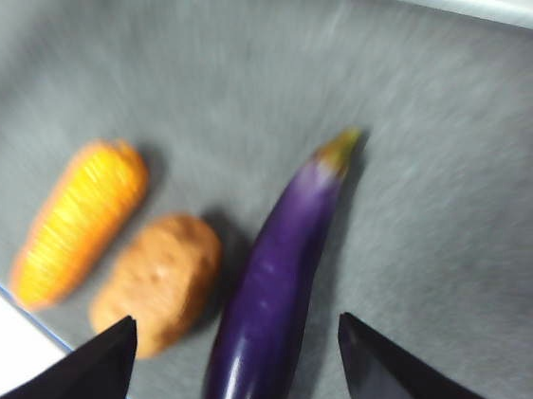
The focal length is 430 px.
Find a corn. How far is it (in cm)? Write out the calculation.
Pixel: (77, 222)
Edges: (17, 300), (132, 147)
Span in pixels = √((132 − 17)² + (300 − 147)²) = 191 px
Real span ≈ 13.6 cm
Distance = focal length × real span ÷ span in pixels = 430 × 13.6 ÷ 191 = 30.6 cm
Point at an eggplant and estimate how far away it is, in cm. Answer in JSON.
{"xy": [277, 284], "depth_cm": 22.7}
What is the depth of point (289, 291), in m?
0.226
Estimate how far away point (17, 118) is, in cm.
38.5
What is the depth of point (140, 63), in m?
0.342
